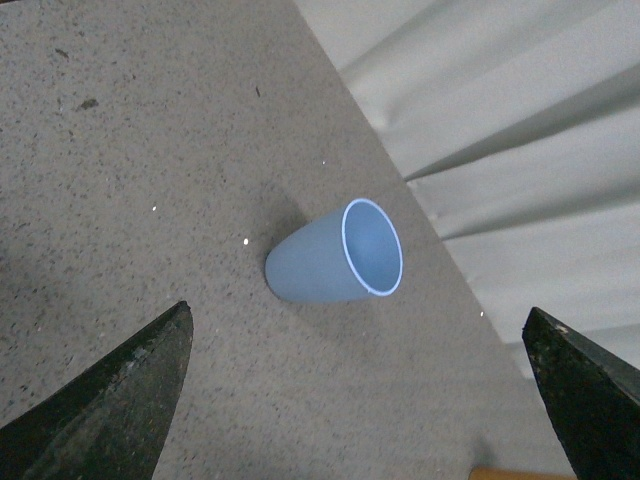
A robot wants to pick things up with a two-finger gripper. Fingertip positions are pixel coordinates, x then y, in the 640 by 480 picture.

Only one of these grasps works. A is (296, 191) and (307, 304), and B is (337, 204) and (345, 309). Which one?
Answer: B

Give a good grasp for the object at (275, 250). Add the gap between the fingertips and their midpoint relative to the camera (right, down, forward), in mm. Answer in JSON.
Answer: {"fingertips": [[330, 203], [364, 307]], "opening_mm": 90, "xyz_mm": [23, 7, 330]}

